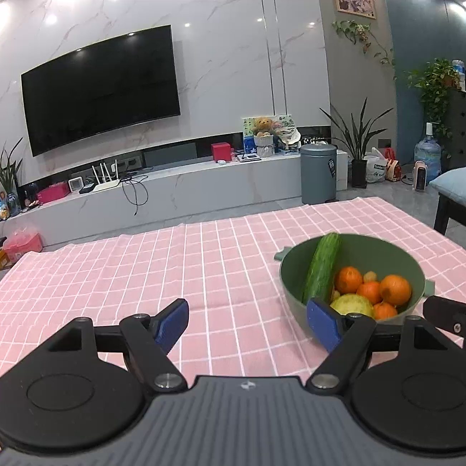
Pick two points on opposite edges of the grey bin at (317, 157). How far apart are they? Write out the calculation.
True span ≈ 23.7 cm
Edges: (300, 174), (336, 174)
Span in the image = 336 - 300 = 36 px
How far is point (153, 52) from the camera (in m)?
1.42
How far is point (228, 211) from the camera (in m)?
1.84
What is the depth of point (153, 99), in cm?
157.9
